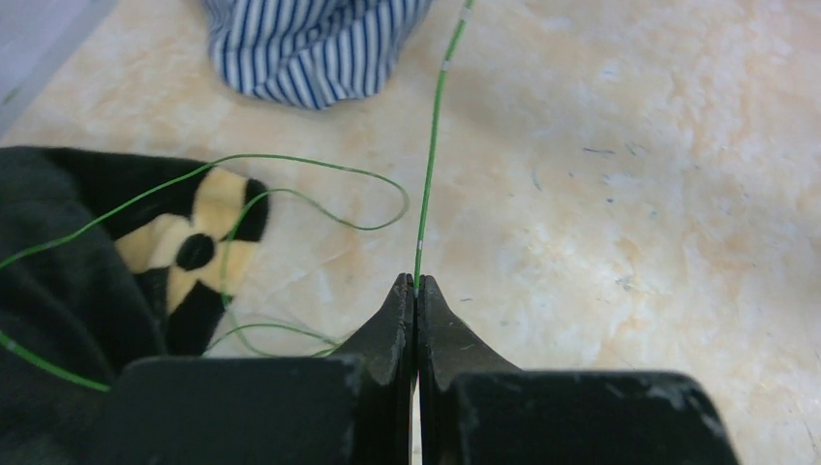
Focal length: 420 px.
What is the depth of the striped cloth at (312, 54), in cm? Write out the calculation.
Real size ≈ 12.9 cm
Opposite edges: (210, 54), (398, 54)
Size in pixels = 398 − 210 = 188 px
Depth = focal length × real size ÷ size in pixels = 420 × 12.9 ÷ 188 = 28.8 cm
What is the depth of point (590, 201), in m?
0.312
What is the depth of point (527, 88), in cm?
32.3
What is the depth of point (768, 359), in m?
0.301
